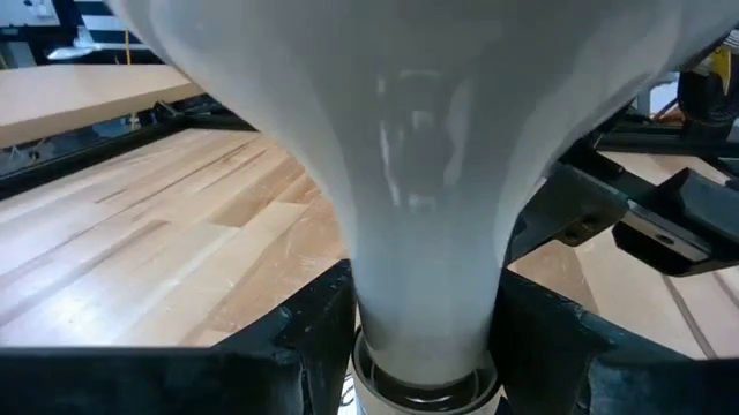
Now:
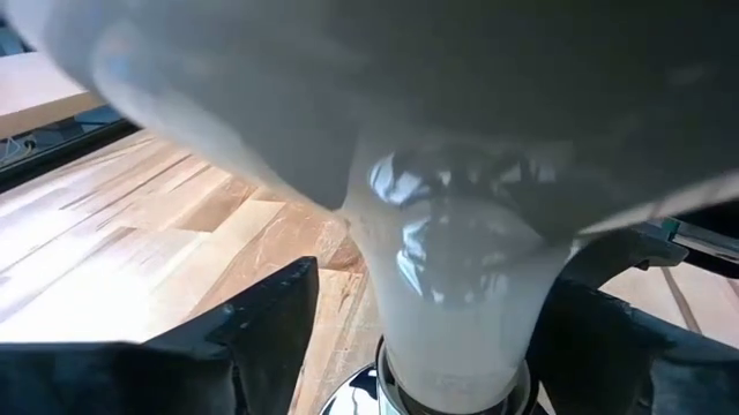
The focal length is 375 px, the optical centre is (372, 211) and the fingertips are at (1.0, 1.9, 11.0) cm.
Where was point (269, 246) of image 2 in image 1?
[297, 241]
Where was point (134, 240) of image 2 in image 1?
[167, 232]
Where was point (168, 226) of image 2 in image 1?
[199, 221]
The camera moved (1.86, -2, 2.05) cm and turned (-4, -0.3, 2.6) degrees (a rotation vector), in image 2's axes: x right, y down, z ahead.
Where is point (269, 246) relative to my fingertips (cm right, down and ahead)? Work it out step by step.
In image 1: (297, 241)
Lens distortion: small
Corrected for the turn = (297, 241) rotated by (4, 0.3, -2.6) degrees = (300, 218)
Parallax in x = 300 - 269 = 31 px
Pixels from centre = 300 - 372 = -72 px
Depth = (focal length · move right - pixels from centre · move ahead) / parallax = (375 · 1.86 - (-72) · 2.05) / 31 = (697.5 - (-147.6)) / 31 = 845.1 / 31 = 27.3 cm
Right of the camera = (x - centre x) · depth / focal length = (269 - 372) · 27.3 / 375 = -7.5 cm
Down from the camera = (y - centre y) · depth / focal length = (246 - 211) · 27.3 / 375 = 2.5 cm
From the fingertips = (right, down, depth) - fingertips = (-7.5, 2.5, 27.3) - (1.0, 1.9, 11.0) = (-8.5, 0.6, 16.3) cm
Between the fingers? no
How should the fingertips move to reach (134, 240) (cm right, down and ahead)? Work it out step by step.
In image 1: (167, 232)
Lens distortion: small
Corrected for the turn = (167, 232) rotated by (4, 0.3, -2.6) degrees = (171, 215)
Parallax in x = 171 - 134 = 37 px
Pixels from centre = 171 - 372 = -201 px
Depth = (focal length · move right - pixels from centre · move ahead) / parallax = (375 · 1.86 - (-201) · 2.05) / 37 = (697.5 - (-412.05)) / 37 = 1109.55 / 37 = 30.0 cm
Right of the camera ≈ -19.3 cm
Down from the camera ≈ 2.4 cm
From the fingertips = (right, down, depth) - fingertips = (-19.3, 2.4, 30.0) - (1.0, 1.9, 11.0) = (-20.3, 0.5, 19.0) cm
Between the fingers? no
